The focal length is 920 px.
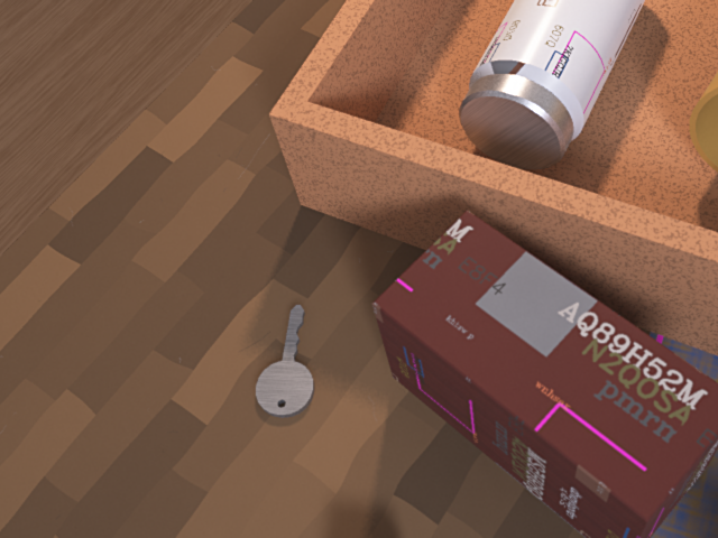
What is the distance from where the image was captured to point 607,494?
12.65 inches

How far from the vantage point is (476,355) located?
350 mm

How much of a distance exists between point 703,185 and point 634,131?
0.047 meters

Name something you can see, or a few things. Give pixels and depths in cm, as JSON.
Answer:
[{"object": "jar", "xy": [543, 77], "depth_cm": 43.4}, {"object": "box", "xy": [551, 382], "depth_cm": 34.0}, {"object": "key", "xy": [286, 377], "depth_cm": 43.8}]

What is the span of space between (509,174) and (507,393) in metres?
0.101

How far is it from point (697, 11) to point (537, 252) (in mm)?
204

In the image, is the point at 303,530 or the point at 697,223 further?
the point at 697,223

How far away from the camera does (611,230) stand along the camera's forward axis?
37.3cm

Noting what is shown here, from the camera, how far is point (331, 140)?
421 millimetres

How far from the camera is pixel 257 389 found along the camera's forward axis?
43.7 cm

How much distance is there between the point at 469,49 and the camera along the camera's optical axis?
0.526 m

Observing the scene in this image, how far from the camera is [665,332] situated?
0.420 meters

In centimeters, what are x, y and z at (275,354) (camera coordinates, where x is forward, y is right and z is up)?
(44.9, -4.1, -4.2)

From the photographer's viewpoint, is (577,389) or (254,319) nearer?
(577,389)

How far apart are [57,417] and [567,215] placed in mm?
261

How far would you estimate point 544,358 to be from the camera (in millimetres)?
346

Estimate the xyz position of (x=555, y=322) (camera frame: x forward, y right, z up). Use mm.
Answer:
(353, 76, -21)
